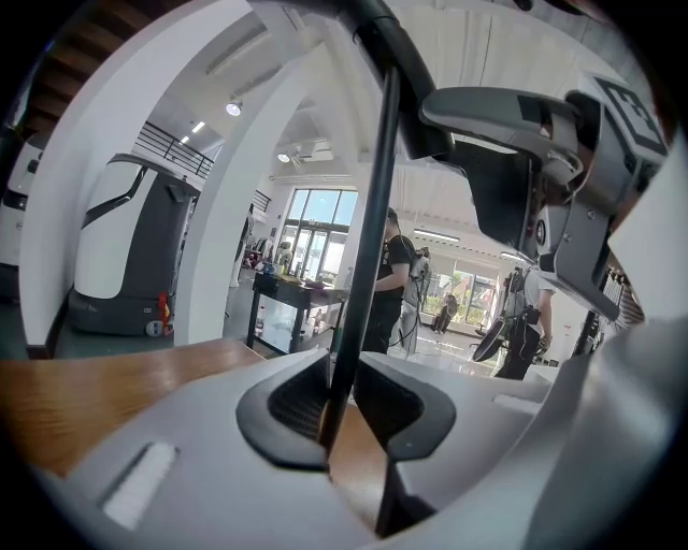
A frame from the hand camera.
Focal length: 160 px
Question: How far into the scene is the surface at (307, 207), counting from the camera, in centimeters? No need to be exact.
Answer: I'd estimate 707 cm.

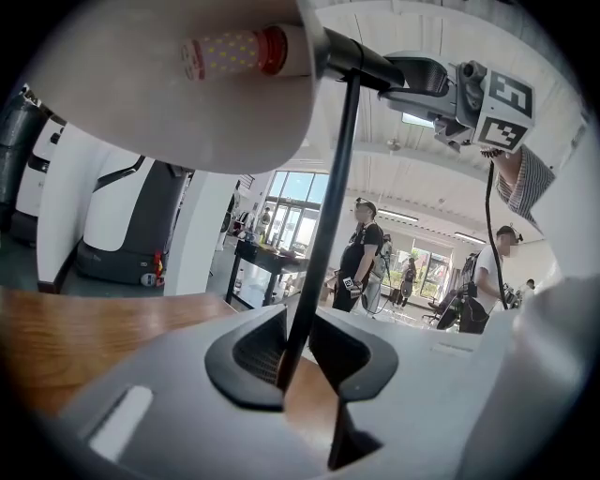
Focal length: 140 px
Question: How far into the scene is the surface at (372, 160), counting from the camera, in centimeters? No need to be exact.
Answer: I'd estimate 237 cm.

